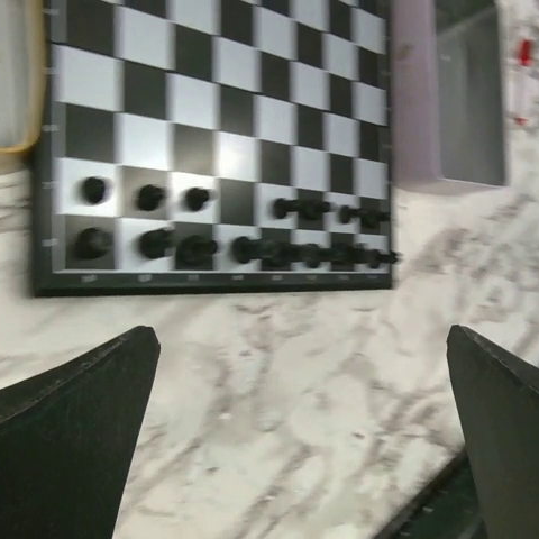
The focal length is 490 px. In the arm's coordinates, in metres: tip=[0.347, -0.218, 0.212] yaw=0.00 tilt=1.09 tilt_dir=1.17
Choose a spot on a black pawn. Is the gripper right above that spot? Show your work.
Black pawn: at (93, 184)
Going straight down, the gripper lands at: (124, 326)
Error right in the image ≈ -0.026 m
Error up in the image ≈ 0.081 m
Image right, in the arm's axes = (cos(yaw), sin(yaw)) = (cos(0.00), sin(0.00)) = (1.000, 0.000)
Image up, in the arm's axes = (-sin(yaw), cos(yaw)) = (0.000, 1.000)
Move = error right · image right + error up · image up = -0.026 · (1.000, 0.000) + 0.081 · (0.000, 1.000) = (-0.026, 0.081) m
Target = tip + move = (0.347, -0.218) + (-0.026, 0.081) = (0.321, -0.137) m
Length of the move = √((-0.026)² + 0.081²) = 0.085 m
Lined up (within 0.02 m)? 0.085 ≥ 0.02, so no
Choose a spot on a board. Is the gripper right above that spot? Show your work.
Board: at (212, 171)
Going straight down, the gripper lands at: (124, 326)
Error right in the image ≈ 0.048 m
Error up in the image ≈ 0.103 m
Image right, in the arm's axes = (cos(yaw), sin(yaw)) = (cos(0.00), sin(0.00)) = (1.000, 0.000)
Image up, in the arm's axes = (-sin(yaw), cos(yaw)) = (0.000, 1.000)
Move = error right · image right + error up · image up = 0.048 · (1.000, 0.000) + 0.103 · (0.000, 1.000) = (0.048, 0.103) m
Target = tip + move = (0.347, -0.218) + (0.048, 0.103) = (0.395, -0.115) m
Length of the move = √(0.048² + 0.103²) = 0.114 m
Lined up (within 0.02 m)? 0.114 ≥ 0.02, so no
